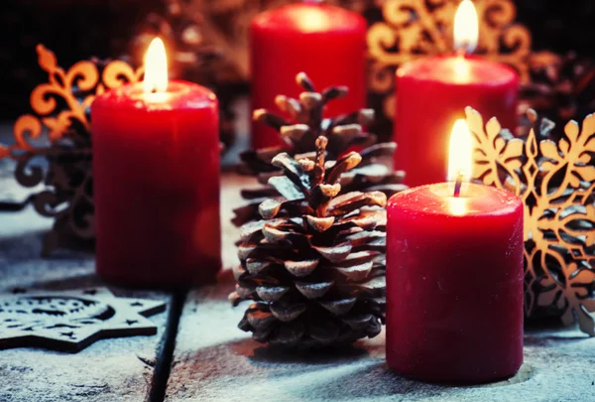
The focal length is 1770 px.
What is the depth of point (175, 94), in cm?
76.9
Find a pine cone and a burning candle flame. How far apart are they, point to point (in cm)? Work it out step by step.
Pine cone: at (314, 257), depth ≈ 68.0 cm
Burning candle flame: at (460, 153), depth ≈ 65.9 cm
Difference in the image plane ≈ 6.7 cm
Depth difference = 68.0 - 65.9 = 2.1 cm
Total distance = √(difference in the image plane² + depth difference²) = √(6.7² + 2.1²) = 7.0 cm
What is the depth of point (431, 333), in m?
0.645
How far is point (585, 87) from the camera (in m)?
0.857
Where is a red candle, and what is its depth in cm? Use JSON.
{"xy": [455, 283], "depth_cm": 63.9}
